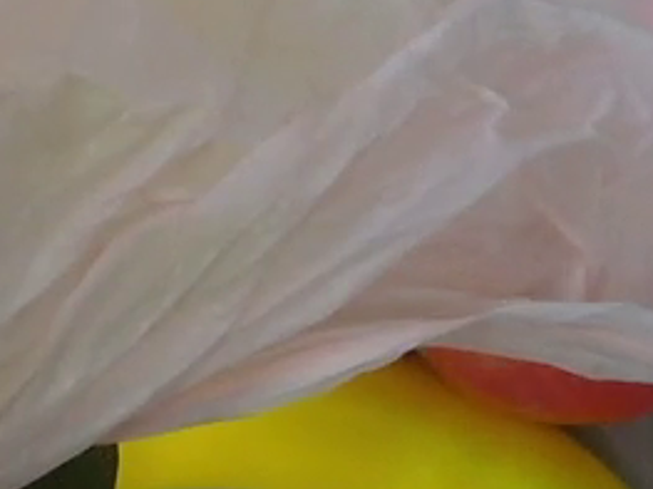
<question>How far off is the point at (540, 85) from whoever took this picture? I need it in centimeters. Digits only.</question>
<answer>13.5</answer>
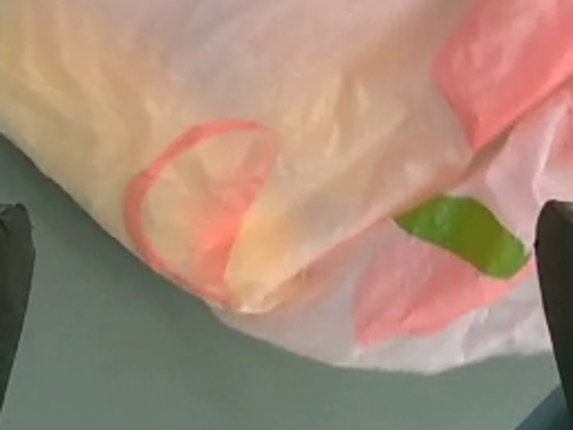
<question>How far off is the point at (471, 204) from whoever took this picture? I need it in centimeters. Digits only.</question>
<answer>20.7</answer>
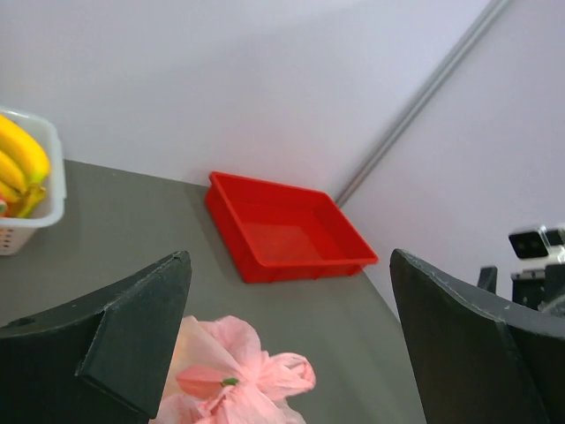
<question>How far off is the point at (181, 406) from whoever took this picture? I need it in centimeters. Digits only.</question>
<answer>35.4</answer>
